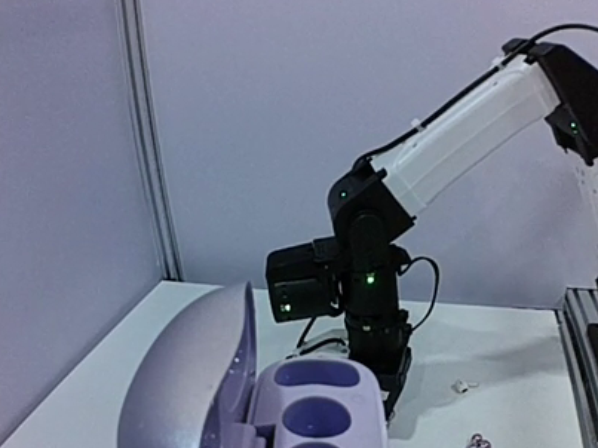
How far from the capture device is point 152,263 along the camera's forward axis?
0.914 meters

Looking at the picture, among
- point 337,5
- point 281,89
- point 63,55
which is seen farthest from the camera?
point 281,89

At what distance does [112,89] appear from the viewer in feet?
2.541

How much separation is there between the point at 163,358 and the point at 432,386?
58.9cm

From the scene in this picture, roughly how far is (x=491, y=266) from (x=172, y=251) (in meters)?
0.587

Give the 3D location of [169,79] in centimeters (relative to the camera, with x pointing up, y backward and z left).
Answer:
(25.0, -82.6, 22.1)

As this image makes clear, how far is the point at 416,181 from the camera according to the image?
17.16 inches

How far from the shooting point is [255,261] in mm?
923

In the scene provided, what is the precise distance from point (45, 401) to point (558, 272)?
2.702ft

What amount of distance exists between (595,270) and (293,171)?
1.778 feet

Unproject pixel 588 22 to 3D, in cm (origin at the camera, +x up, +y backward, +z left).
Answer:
(29.9, -61.1, -41.6)

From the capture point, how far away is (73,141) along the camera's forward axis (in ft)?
2.275

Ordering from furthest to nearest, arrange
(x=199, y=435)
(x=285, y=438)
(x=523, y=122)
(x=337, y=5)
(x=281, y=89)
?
(x=281, y=89), (x=337, y=5), (x=523, y=122), (x=285, y=438), (x=199, y=435)

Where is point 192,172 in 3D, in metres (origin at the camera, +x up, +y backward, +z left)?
(0.092, -0.884, 0.190)

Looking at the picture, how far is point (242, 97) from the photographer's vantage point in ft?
2.639

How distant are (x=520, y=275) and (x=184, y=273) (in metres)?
0.627

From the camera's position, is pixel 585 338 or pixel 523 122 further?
pixel 585 338

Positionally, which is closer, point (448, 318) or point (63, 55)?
point (63, 55)

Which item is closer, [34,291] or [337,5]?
[34,291]

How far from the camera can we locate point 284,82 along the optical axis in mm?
777

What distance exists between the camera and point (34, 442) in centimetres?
53.8

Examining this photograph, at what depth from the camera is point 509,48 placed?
17.14 inches

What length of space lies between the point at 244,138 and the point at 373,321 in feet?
1.482
